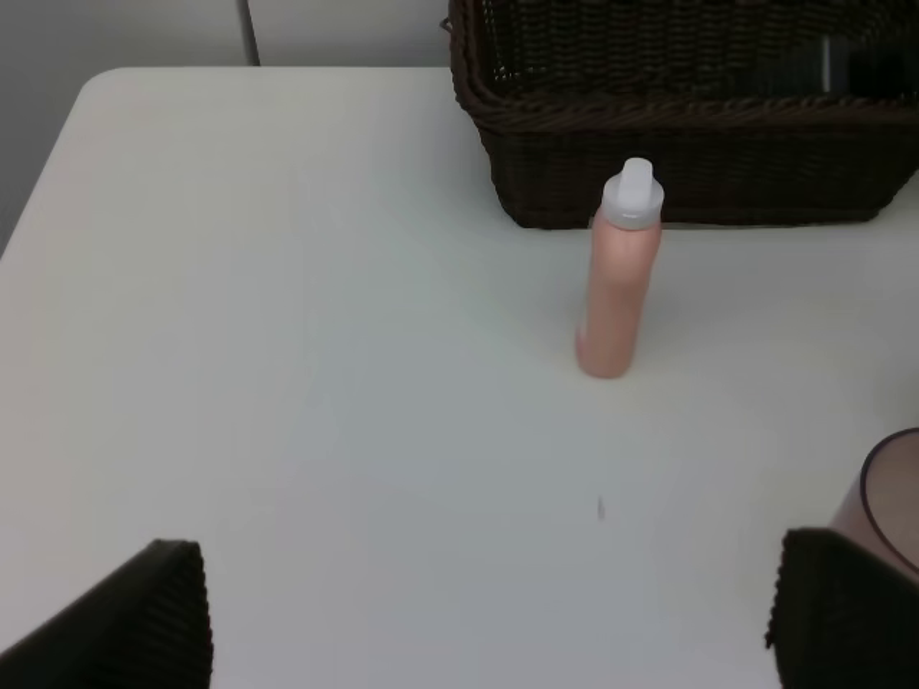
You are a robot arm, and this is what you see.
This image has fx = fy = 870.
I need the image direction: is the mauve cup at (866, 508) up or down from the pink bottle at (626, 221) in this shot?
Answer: Down
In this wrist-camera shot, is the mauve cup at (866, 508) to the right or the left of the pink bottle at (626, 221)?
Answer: Right
